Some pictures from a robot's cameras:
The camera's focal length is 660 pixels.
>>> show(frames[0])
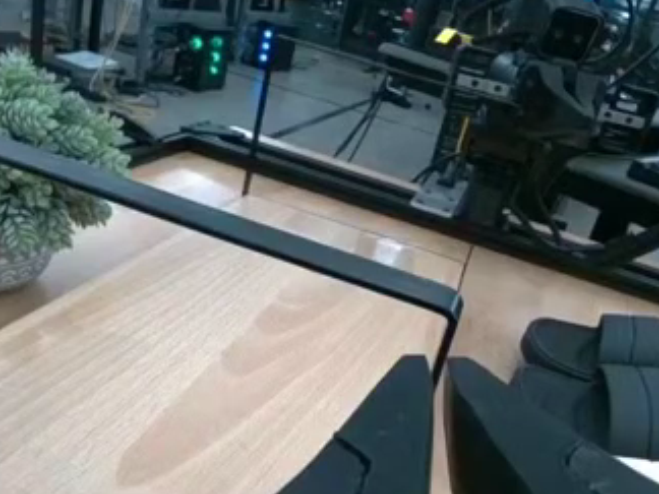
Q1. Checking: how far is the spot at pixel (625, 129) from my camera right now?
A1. 57.1 cm

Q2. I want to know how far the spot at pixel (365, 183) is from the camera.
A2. 81.5 cm

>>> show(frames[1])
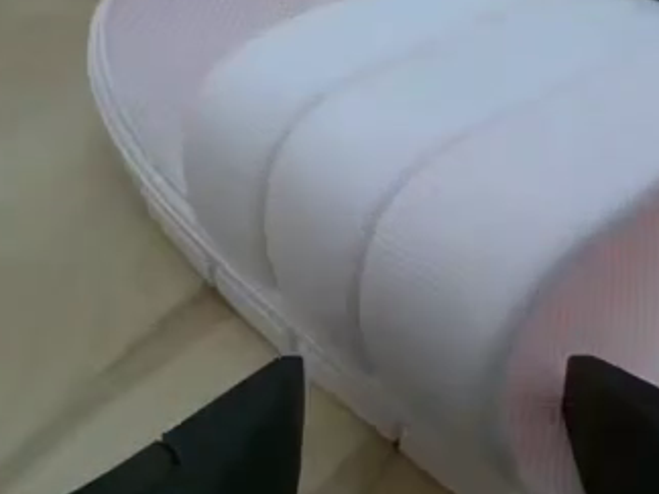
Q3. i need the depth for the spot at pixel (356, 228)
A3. 9.7 cm

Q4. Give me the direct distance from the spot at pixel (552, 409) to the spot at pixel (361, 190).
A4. 4.8 cm

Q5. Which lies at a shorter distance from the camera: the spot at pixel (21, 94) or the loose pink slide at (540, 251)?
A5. The loose pink slide at (540, 251)

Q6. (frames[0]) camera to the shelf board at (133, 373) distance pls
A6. 31.4 cm

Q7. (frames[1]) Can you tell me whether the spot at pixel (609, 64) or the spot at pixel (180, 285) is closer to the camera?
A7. The spot at pixel (609, 64)

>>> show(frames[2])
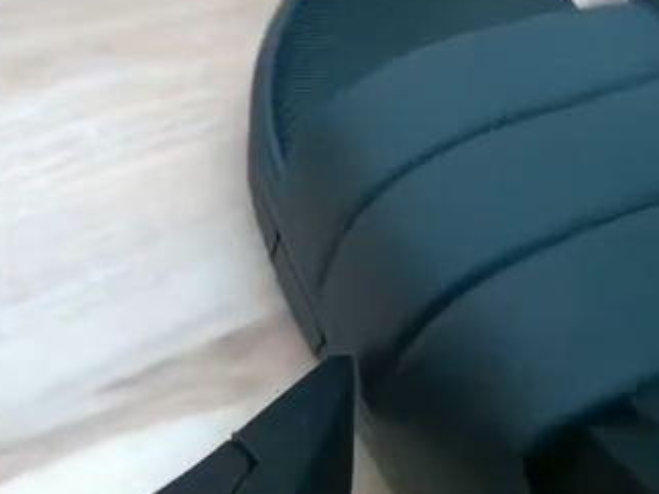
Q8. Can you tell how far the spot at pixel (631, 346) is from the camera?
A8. 8.4 cm

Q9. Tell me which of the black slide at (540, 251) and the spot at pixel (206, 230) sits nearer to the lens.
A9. The black slide at (540, 251)

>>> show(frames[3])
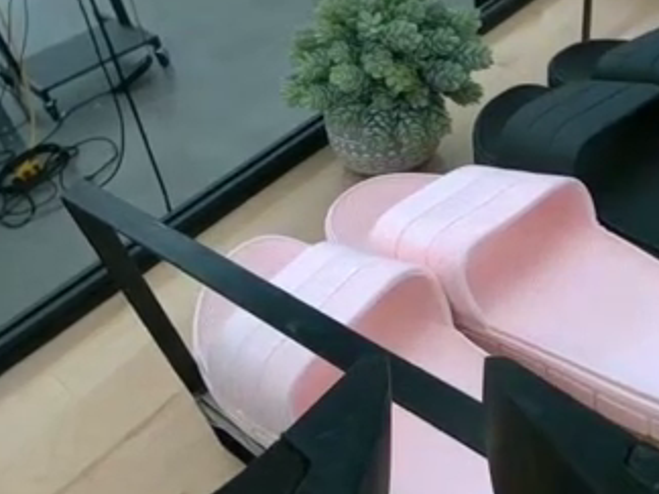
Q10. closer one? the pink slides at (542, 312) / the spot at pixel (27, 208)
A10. The pink slides at (542, 312)

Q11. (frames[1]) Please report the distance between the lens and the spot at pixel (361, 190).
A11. 9.7 cm

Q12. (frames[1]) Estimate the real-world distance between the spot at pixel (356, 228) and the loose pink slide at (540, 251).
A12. 2.7 cm

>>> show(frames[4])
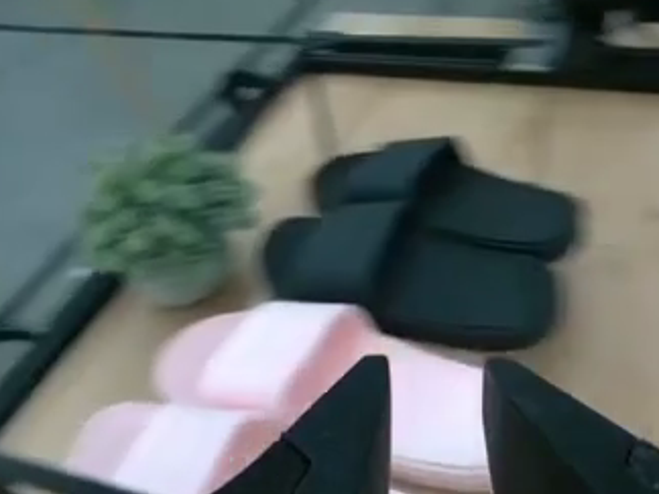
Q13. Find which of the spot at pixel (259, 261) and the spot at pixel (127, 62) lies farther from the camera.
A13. The spot at pixel (127, 62)

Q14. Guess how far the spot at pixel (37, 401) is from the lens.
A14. 54.9 cm

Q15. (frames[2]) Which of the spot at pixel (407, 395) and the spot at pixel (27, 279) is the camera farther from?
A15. The spot at pixel (27, 279)

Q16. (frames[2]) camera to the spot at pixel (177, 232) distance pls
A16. 14.6 cm

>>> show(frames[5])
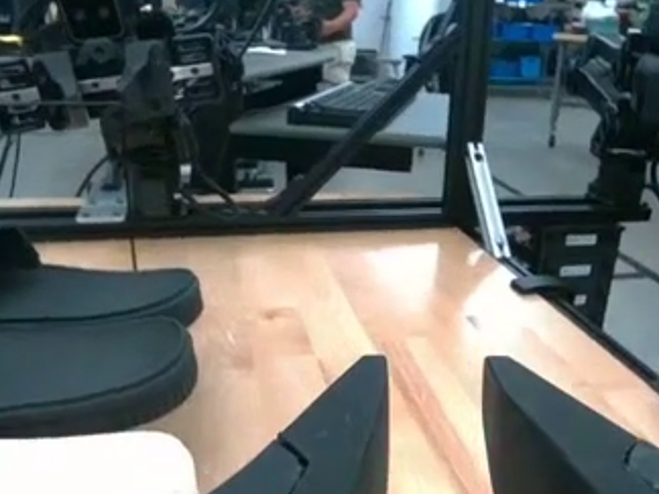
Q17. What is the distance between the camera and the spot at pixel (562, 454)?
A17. 7.0 cm

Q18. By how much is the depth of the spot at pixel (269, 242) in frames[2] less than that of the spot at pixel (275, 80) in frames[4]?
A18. 72.7 cm

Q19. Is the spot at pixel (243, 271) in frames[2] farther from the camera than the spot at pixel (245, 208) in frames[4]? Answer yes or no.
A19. No

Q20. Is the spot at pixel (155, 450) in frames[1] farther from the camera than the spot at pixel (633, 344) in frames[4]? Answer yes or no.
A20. No

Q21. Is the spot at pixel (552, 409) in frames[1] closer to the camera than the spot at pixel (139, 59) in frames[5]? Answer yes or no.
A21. Yes

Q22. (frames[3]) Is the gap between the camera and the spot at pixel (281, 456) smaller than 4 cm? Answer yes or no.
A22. No

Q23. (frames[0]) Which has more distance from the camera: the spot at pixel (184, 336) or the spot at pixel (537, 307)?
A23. The spot at pixel (537, 307)

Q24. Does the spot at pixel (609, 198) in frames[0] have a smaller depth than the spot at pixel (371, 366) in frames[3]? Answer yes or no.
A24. No

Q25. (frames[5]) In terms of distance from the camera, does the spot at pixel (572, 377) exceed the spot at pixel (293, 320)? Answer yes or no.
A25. No

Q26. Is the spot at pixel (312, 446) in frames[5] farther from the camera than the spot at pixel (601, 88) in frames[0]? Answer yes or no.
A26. No

